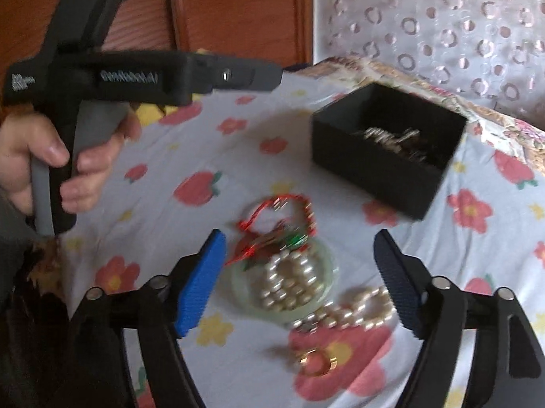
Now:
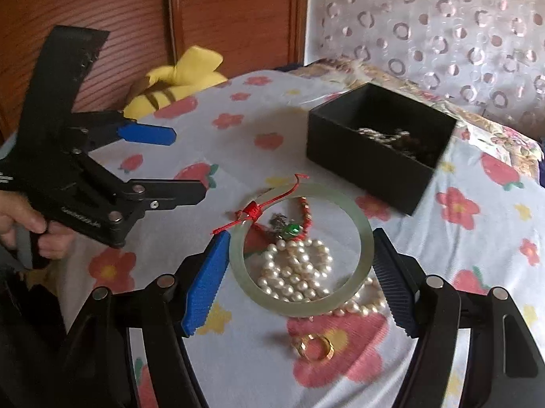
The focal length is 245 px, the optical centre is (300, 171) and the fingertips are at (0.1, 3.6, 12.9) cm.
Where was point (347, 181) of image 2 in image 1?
[354, 186]
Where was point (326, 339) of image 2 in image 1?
[328, 353]
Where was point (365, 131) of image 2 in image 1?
[373, 132]
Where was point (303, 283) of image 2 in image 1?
[306, 295]
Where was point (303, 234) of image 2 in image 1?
[307, 244]
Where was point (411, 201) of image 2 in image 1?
[421, 205]
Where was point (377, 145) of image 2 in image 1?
[383, 147]
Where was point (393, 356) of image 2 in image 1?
[398, 370]
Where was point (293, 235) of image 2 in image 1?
[297, 246]
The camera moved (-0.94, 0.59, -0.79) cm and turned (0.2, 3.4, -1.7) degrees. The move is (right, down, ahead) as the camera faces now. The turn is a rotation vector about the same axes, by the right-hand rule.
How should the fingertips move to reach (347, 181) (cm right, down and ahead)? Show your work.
In image 1: (354, 186)
Lens distortion: small
Corrected for the turn = (354, 186) rotated by (-0.2, -3.4, 1.7) degrees = (338, 188)
Shift in x = 338 − 347 = -9 px, too small to triangulate
Depth ≈ 23.6 cm
Right of the camera = (x − centre x) × depth ÷ focal length = (347 − 300) × 23.6 ÷ 245 = 4.5 cm
Down from the camera = (y − centre y) × depth ÷ focal length = (181 − 171) × 23.6 ÷ 245 = 1.0 cm
From the fingertips = (right, down, depth) − fingertips = (4.5, 1.0, 23.6) − (0.1, 3.6, 12.9) = (4.4, -2.6, 10.7) cm
Between the fingers? no
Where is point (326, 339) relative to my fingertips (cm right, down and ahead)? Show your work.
In image 1: (328, 353)
Lens distortion: significant, but it mostly cancels in the depth
Corrected for the turn = (328, 353) rotated by (-0.2, -3.4, 1.7) degrees = (308, 354)
Shift in x = 308 − 326 = -18 px
Pixels from centre = 308 − 300 = 8 px
Depth = (focal length × move right − pixels from centre × move ahead) ÷ shift = (245 × (-0.94) − 8 × (-0.79)) ÷ (-18) = (-230.3 − (-6.32)) ÷ (-18) = -223.98 ÷ (-18) = 12.4 cm
Right of the camera ≈ 1.6 cm
Down from the camera ≈ 10.4 cm
From the fingertips = (right, down, depth) − fingertips = (1.6, 10.4, 12.4) − (0.1, 3.6, 12.9) = (1.5, 6.8, -0.5) cm
Between the fingers? no
